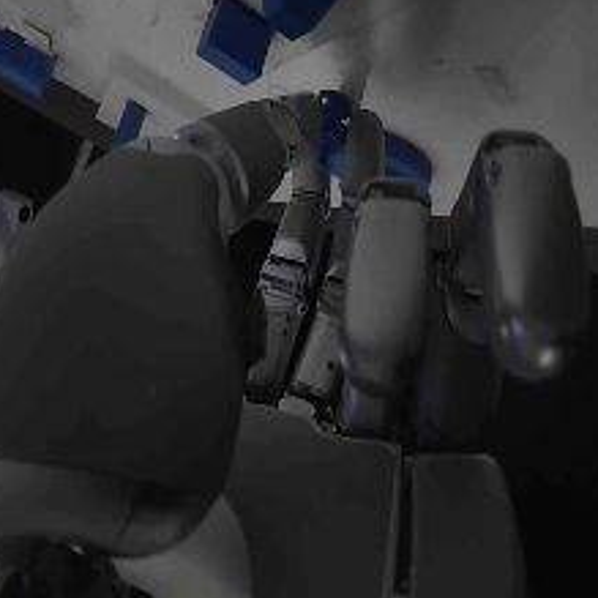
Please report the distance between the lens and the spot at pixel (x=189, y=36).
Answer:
12.4 cm or so.
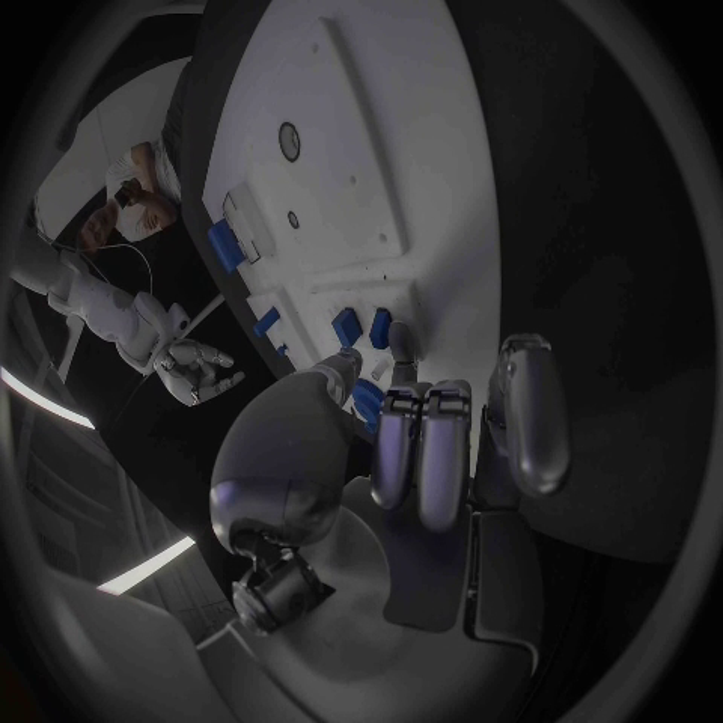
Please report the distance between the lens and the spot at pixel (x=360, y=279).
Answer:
14.3 cm or so.
